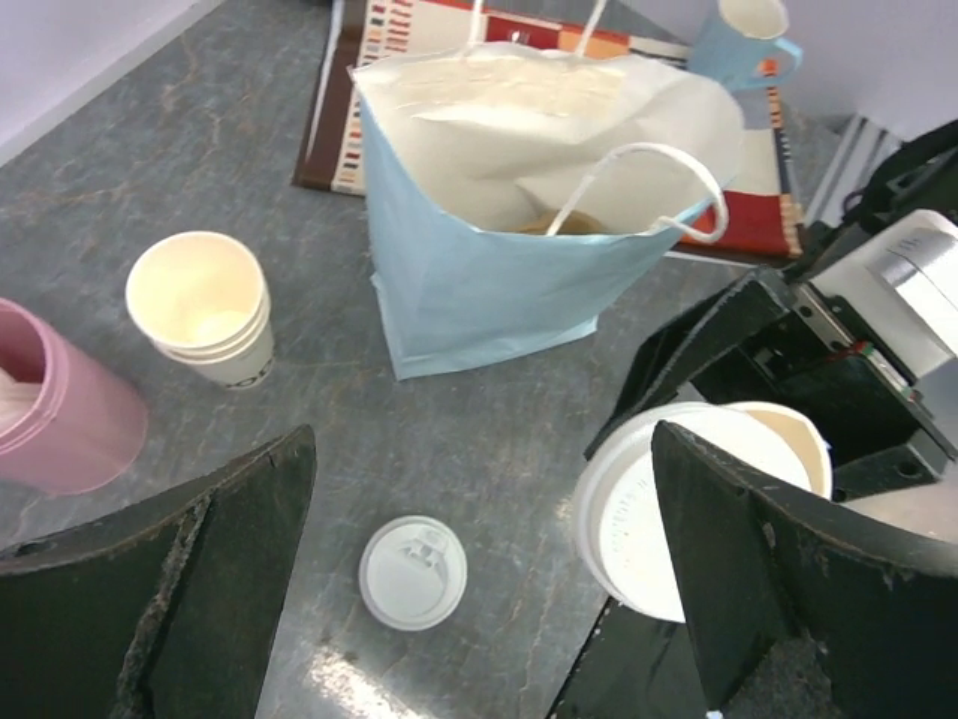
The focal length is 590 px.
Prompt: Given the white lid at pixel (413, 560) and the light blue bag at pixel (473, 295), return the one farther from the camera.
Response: I think the white lid.

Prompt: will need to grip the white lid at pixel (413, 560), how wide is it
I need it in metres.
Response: It measures about 0.086 m.

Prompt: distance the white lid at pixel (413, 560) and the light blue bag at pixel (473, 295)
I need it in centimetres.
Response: Approximately 23.5 cm.

